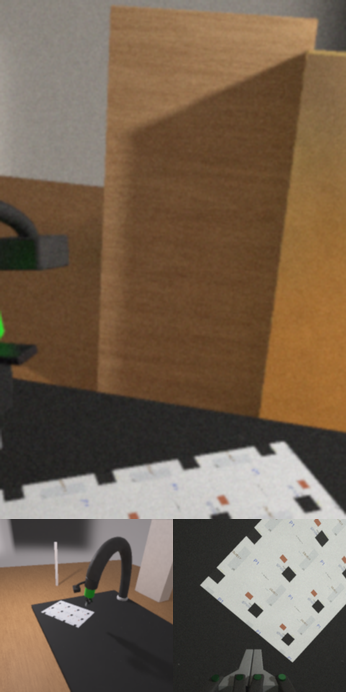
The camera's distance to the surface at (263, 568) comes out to two hundred eleven millimetres.
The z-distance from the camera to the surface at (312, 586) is two hundred thirty millimetres.
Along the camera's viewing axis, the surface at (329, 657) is two hundred sixty-five millimetres out.
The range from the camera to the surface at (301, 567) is two hundred twenty-one millimetres.
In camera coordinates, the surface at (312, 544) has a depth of two hundred seventeen millimetres.
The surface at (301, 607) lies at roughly two hundred thirty-four millimetres from the camera.
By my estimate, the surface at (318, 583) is two hundred thirty-two millimetres from the camera.
